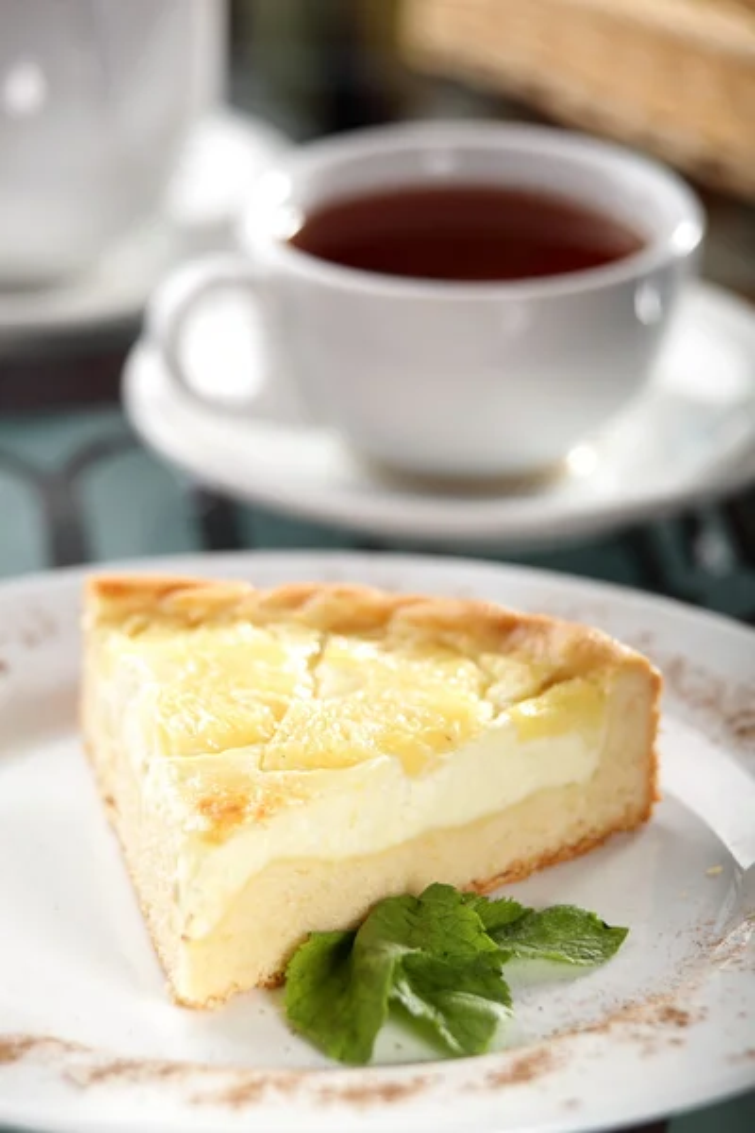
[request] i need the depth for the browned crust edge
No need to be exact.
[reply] 51 cm
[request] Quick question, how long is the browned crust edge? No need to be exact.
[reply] 10 cm
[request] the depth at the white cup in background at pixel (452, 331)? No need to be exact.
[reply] 57 cm
